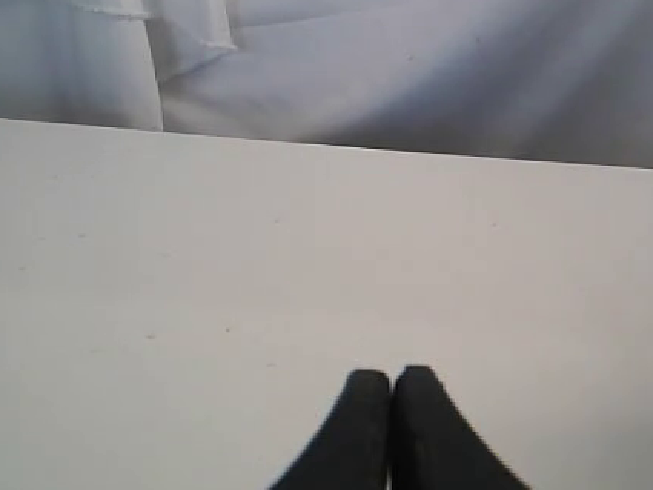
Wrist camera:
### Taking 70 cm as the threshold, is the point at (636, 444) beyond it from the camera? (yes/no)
no

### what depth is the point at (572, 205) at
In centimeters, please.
61.3 cm

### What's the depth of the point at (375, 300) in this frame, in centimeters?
48.7 cm

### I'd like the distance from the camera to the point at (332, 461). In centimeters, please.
8.6 cm

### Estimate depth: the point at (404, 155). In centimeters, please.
69.1 cm

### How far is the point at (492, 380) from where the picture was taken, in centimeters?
42.0 cm

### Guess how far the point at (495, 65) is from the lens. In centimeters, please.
85.5 cm

